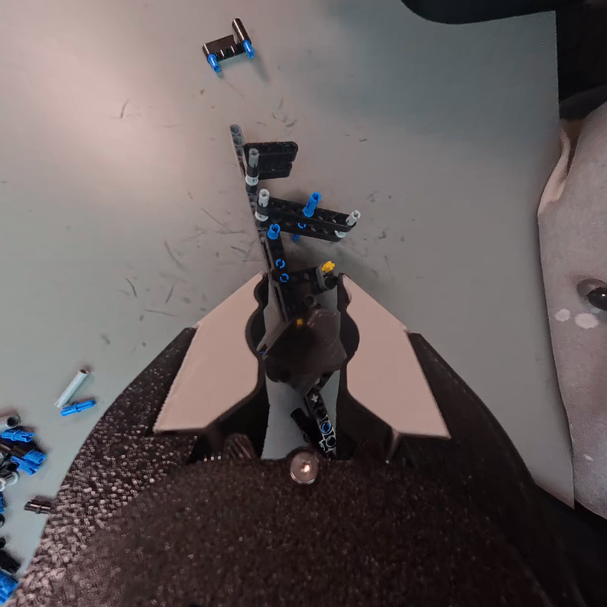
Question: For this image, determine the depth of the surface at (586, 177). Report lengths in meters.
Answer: 0.164 m.

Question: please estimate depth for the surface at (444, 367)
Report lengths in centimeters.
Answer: 7.9 cm.

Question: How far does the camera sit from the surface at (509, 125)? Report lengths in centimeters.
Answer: 19.4 cm.

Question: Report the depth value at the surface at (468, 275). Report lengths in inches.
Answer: 7.2 in.

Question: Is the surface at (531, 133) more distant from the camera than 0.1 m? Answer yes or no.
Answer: Yes.

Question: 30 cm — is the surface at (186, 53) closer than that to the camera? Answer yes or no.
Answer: Yes.

